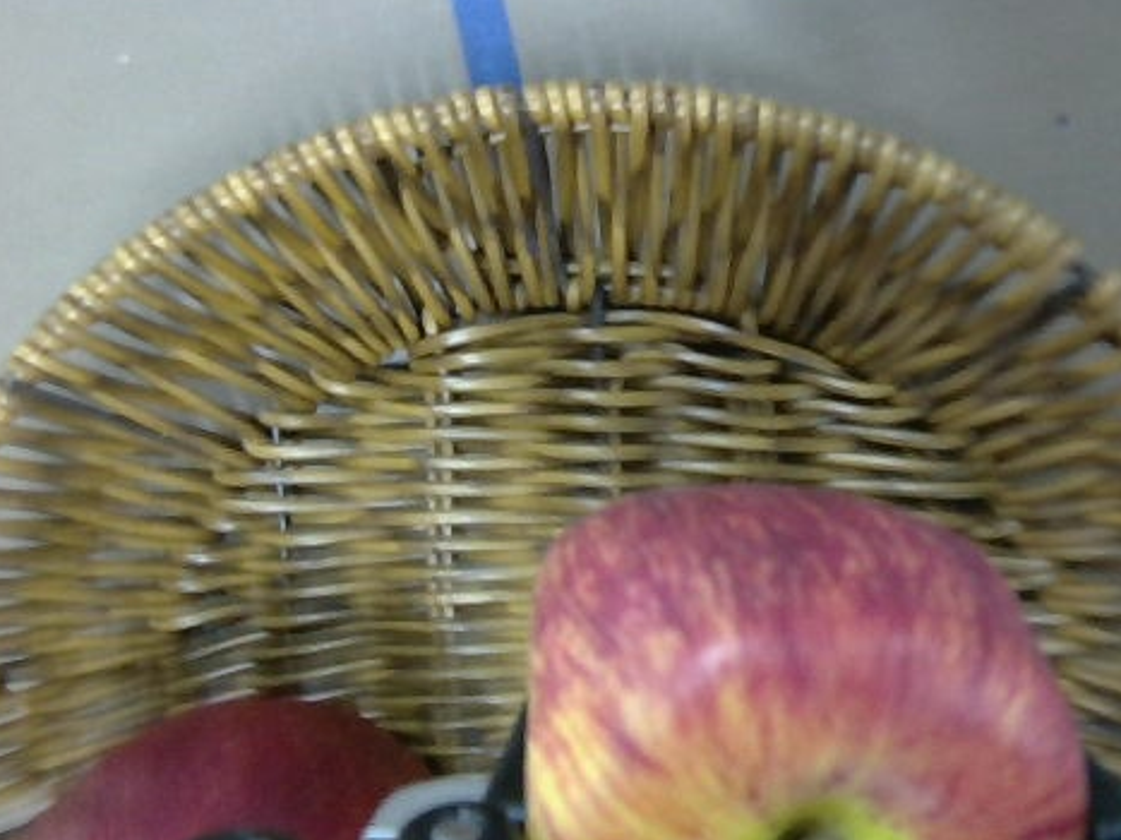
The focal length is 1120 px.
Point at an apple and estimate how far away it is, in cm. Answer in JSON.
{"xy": [802, 728], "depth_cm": 10.7}
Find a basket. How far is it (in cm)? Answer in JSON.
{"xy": [282, 457], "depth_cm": 21.8}
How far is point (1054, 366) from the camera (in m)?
0.188
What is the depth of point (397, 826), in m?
0.110
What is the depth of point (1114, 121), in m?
0.209
